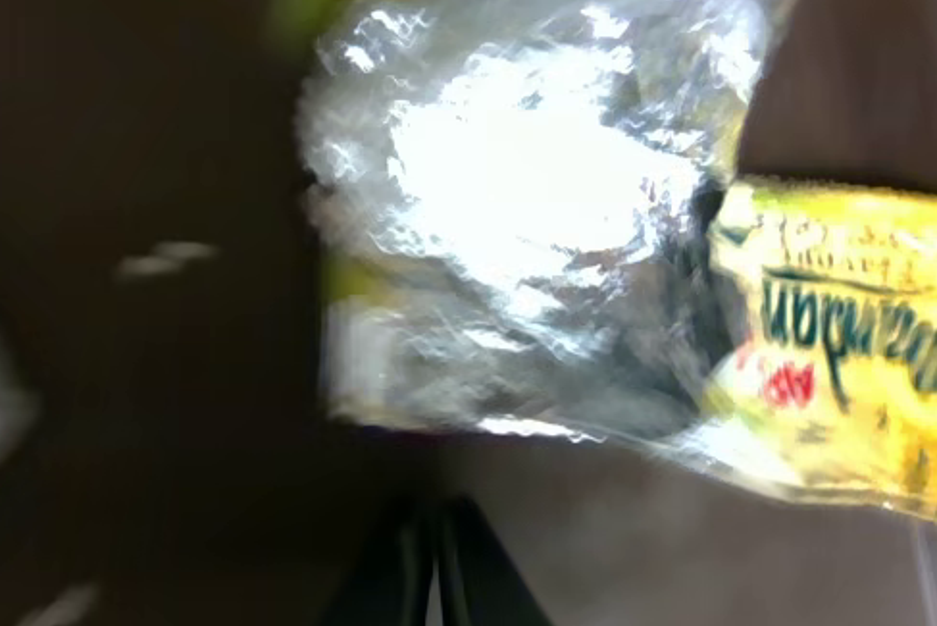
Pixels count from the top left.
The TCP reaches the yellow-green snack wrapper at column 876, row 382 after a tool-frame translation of 7.8 cm to the right, 1.3 cm up and 1.9 cm forward.
